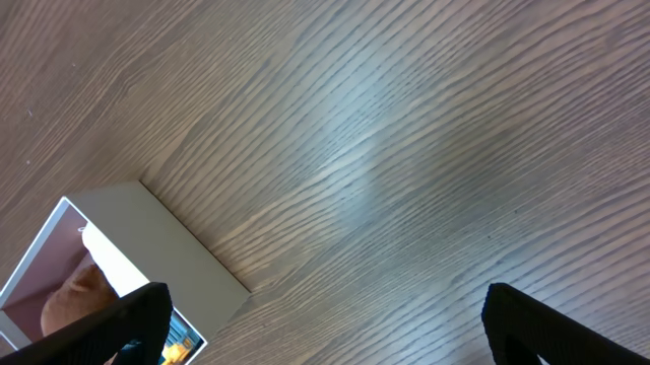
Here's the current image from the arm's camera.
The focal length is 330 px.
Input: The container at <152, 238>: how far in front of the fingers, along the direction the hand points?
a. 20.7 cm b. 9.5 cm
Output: a
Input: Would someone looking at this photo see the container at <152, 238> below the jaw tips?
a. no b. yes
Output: a
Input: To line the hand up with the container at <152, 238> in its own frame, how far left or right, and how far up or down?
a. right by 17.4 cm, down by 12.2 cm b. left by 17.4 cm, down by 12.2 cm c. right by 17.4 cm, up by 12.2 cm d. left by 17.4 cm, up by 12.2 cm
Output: b
